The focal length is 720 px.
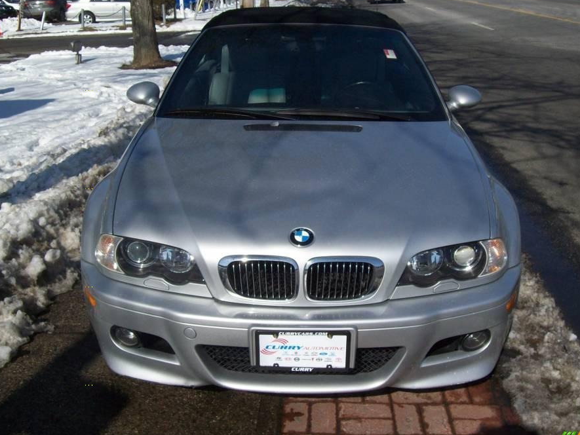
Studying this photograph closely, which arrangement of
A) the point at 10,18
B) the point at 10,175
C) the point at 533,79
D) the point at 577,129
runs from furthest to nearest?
the point at 10,18 → the point at 533,79 → the point at 577,129 → the point at 10,175

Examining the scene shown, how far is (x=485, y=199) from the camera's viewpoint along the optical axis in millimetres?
3238

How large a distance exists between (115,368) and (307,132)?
5.00 feet

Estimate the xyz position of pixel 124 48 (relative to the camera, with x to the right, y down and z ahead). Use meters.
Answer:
(-4.30, -4.40, 18.83)

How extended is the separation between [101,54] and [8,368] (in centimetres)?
1528

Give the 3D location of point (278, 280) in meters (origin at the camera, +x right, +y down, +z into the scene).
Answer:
(-0.05, 0.25, 2.87)

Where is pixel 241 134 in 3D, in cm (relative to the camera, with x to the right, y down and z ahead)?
(-25, -43, 377)

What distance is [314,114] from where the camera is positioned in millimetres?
4014

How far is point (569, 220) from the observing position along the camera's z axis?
564cm

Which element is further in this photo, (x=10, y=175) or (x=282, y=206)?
(x=10, y=175)

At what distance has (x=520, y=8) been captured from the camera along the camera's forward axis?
30.9 meters

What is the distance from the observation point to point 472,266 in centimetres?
302

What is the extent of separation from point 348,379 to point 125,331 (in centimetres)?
96

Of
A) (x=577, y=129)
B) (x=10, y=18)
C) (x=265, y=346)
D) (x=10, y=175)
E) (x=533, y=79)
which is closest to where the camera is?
(x=265, y=346)

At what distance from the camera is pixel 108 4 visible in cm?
3259

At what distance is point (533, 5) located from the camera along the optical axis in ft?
110

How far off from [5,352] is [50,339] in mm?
278

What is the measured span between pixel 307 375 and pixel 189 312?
543mm

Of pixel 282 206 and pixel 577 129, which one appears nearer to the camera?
pixel 282 206

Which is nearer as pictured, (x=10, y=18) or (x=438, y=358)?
(x=438, y=358)

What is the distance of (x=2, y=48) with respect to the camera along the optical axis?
2096 cm

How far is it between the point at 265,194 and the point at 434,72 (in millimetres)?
10977

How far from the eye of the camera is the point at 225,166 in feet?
11.2
